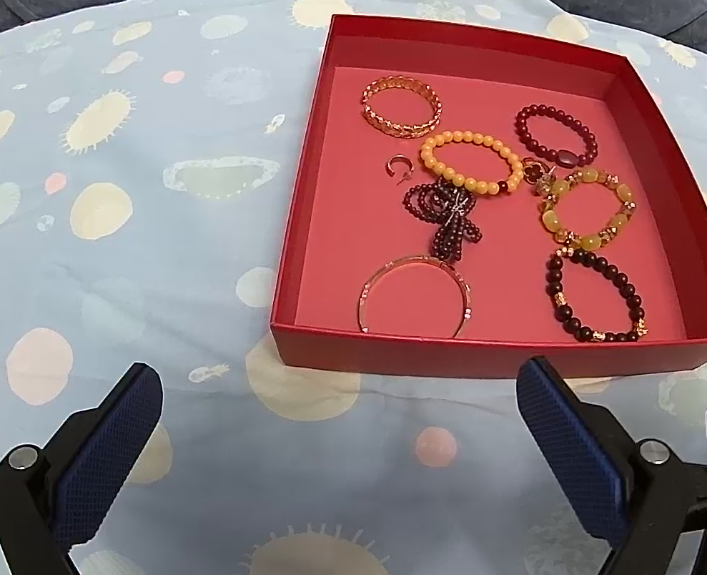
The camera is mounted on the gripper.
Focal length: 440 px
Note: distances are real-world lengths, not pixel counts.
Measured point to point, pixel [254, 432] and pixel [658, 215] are 0.285 meters apart.
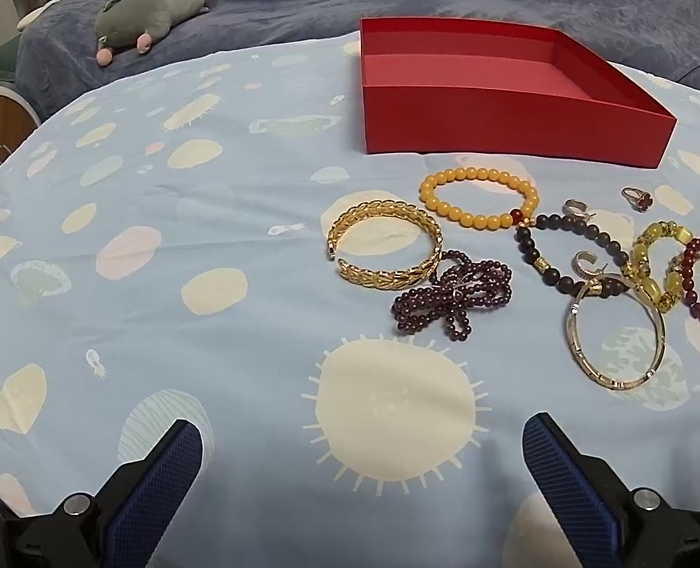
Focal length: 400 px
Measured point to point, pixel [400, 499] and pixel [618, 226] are 0.201 meters apart.
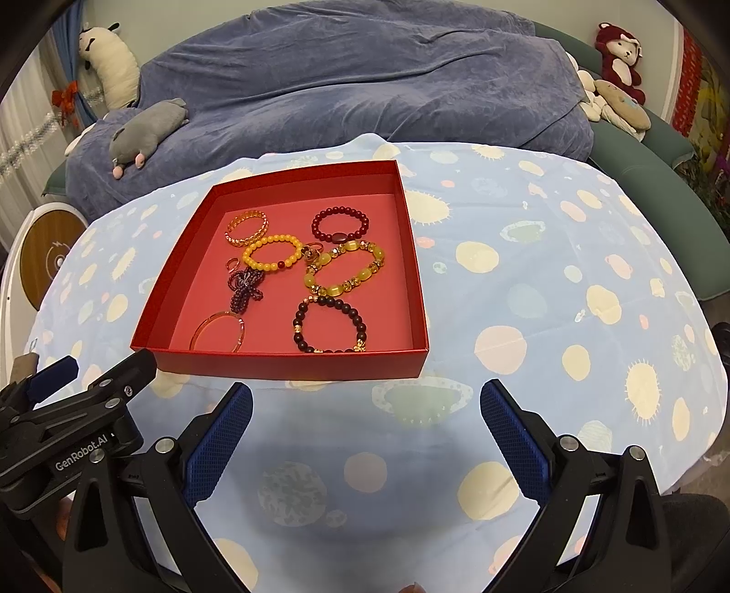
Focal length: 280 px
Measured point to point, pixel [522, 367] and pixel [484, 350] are 0.037 meters apart.
